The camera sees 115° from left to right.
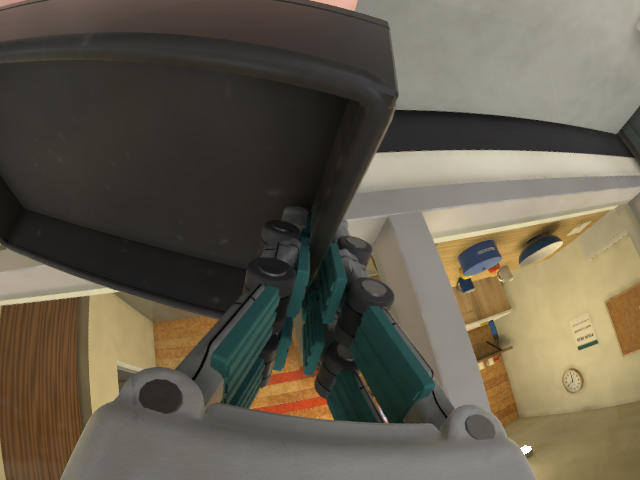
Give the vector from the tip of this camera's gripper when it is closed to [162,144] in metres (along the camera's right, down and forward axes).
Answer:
(-0.068, -0.060, -0.014)

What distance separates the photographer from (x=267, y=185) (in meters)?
0.15

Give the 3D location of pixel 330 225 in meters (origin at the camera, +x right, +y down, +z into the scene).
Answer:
(0.003, -0.005, 0.100)

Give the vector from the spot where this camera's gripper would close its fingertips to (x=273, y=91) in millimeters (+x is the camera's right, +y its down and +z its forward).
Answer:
(-10, -68, -41)

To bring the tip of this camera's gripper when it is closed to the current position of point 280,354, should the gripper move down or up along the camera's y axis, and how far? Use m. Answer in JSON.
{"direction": "down", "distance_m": 0.028}

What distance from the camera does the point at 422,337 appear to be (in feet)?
1.09

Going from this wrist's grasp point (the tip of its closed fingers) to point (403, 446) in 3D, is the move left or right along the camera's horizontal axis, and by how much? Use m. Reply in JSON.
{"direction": "right", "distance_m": 0.021}

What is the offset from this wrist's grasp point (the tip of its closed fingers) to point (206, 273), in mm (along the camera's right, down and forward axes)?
(-78, 11, 77)

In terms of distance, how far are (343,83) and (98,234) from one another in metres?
0.25

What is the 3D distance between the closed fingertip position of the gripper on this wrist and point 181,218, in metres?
0.09

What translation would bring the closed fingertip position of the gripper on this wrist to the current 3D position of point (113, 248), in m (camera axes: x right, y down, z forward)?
(-0.157, -0.008, 0.068)

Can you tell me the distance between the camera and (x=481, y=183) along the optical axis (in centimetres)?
43.6

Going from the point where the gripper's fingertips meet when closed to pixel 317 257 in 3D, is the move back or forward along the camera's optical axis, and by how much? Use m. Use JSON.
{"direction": "back", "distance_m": 0.030}

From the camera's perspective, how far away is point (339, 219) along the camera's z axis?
0.10 meters

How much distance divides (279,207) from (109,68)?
10.8cm

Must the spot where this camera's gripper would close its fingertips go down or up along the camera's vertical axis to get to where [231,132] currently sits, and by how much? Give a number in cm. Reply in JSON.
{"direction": "up", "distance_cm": 6.0}

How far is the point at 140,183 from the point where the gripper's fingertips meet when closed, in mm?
108

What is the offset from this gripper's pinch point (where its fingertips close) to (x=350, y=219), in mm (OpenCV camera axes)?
(43, -39, 229)

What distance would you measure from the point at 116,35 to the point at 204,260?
194 mm

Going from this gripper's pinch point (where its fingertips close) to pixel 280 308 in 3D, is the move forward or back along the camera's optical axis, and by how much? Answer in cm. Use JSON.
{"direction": "back", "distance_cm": 5.5}
